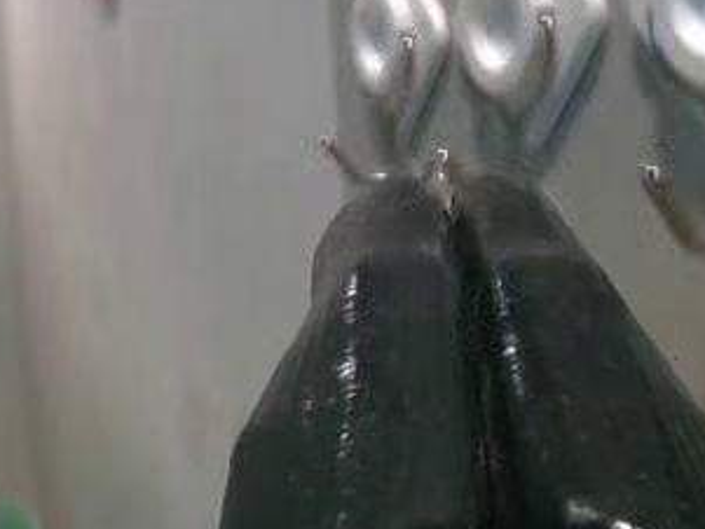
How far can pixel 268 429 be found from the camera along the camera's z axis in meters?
0.07

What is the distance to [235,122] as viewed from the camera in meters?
0.41

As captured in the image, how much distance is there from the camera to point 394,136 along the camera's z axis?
0.25 m

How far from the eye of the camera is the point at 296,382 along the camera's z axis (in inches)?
2.61

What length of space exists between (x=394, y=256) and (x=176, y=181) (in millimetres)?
467

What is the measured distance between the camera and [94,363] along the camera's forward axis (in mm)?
927

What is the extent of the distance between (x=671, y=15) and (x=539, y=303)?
8.8cm

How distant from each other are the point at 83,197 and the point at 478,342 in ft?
2.87

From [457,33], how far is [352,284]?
14.1 cm

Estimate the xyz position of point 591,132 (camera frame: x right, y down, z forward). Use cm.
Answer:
(4.5, -2.5, 17.5)

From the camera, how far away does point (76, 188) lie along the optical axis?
924 mm

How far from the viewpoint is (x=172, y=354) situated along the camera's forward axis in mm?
580

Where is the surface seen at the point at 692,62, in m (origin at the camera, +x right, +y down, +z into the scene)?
(0.051, -0.030, 0.138)

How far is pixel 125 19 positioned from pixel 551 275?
1.909ft

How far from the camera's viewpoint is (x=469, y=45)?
194 mm

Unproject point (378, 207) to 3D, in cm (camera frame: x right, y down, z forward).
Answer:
(0.2, -0.5, 8.5)

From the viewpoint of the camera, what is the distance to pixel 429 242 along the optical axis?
0.08 metres
